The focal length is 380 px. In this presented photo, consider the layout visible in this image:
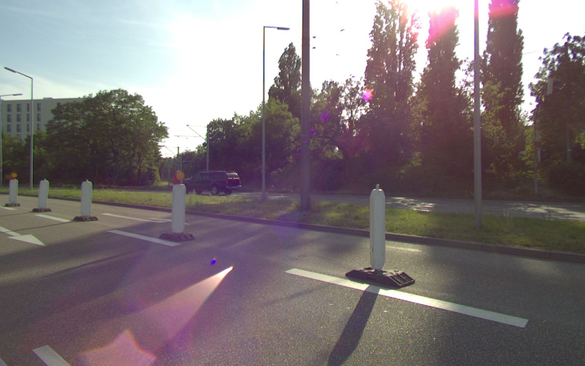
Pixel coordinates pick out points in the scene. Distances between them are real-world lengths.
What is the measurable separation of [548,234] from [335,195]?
2193 centimetres

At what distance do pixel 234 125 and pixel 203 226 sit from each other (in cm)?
4483

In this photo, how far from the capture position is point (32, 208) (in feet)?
53.3

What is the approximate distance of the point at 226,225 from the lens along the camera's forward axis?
10237 mm

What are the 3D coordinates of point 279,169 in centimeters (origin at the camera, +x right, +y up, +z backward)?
(-153, 151, -4396)

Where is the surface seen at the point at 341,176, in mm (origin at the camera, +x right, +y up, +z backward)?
(4064, 499, -31398)

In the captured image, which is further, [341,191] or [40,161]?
[40,161]

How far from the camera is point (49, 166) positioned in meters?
56.6

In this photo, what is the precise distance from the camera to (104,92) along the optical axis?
50.1m

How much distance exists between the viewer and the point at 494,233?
757 cm

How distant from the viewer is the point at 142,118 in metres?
51.0

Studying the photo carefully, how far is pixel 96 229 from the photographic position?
31.9 ft

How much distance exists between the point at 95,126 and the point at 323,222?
143ft

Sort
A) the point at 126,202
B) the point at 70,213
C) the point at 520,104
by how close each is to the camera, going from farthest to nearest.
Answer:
the point at 520,104
the point at 126,202
the point at 70,213

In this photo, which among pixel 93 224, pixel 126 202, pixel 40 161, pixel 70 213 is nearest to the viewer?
pixel 93 224

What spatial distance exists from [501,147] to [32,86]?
33.5 metres

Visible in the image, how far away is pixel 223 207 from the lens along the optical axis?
541 inches

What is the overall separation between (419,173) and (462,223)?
2038cm

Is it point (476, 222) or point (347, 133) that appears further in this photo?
point (347, 133)

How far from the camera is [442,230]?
785 cm

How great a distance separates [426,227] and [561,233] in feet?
7.90

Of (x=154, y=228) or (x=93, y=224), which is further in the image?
(x=93, y=224)

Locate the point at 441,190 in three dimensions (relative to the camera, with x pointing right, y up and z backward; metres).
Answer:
(10.32, -0.47, -26.55)
